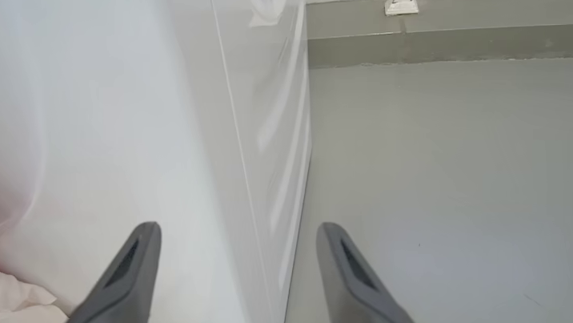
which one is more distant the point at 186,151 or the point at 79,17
the point at 186,151

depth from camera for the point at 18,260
around 27.8 cm

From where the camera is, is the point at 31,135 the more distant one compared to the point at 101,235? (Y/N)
N

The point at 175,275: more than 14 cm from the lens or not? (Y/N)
Y

